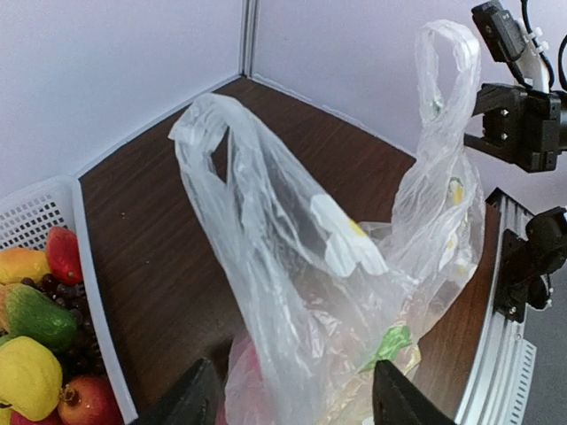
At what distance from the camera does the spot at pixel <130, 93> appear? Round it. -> About 48 centimeters from the camera.
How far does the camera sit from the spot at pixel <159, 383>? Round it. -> Around 28 centimeters.
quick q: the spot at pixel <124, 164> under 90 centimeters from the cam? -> Yes
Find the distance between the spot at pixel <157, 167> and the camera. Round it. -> Maybe 48 centimeters.
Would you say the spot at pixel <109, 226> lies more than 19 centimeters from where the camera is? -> Yes
